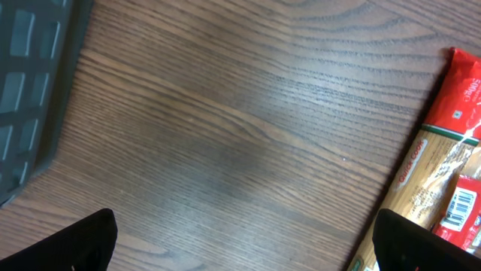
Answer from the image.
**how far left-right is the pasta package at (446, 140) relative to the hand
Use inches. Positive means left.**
-6.5

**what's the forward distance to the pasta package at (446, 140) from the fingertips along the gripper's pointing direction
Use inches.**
4.0

